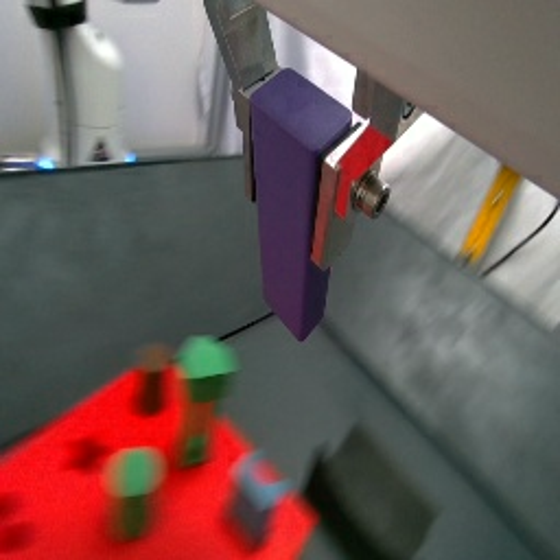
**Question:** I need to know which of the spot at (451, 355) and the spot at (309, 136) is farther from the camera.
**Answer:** spot at (451, 355)

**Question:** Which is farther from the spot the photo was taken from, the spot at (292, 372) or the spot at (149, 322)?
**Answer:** spot at (292, 372)

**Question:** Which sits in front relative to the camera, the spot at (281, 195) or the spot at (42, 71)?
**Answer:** spot at (281, 195)

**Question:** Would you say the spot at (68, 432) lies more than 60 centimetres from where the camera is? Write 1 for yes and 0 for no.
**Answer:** 0

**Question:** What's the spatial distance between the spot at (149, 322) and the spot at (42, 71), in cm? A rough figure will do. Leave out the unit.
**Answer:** 54

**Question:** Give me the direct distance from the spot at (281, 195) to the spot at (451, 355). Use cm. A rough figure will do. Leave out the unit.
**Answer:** 49

